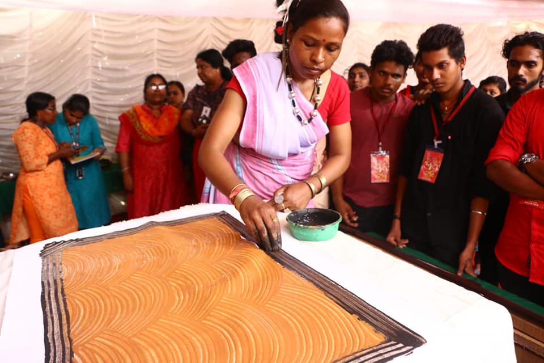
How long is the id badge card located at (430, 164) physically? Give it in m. 0.15
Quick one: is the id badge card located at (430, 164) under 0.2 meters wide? yes
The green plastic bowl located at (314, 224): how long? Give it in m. 0.16
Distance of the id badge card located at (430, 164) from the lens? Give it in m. 2.14
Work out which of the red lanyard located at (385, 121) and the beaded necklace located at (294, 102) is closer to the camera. beaded necklace
